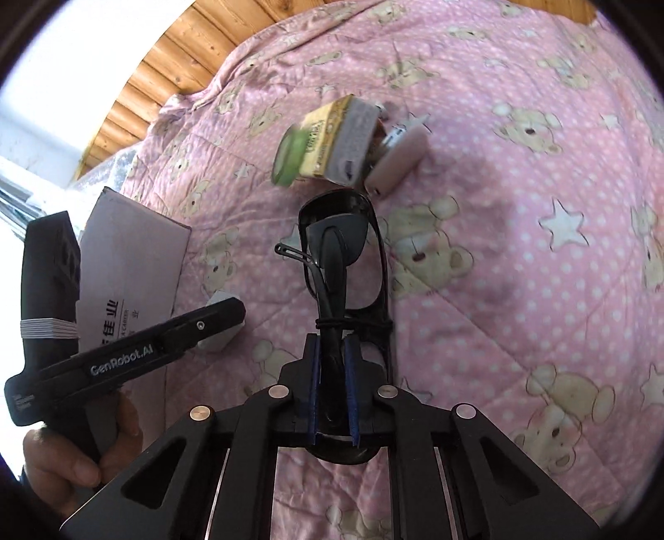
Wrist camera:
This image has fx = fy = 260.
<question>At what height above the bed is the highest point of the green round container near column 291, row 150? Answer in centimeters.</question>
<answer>4.1</answer>
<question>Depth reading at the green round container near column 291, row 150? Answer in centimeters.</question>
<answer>15.4</answer>
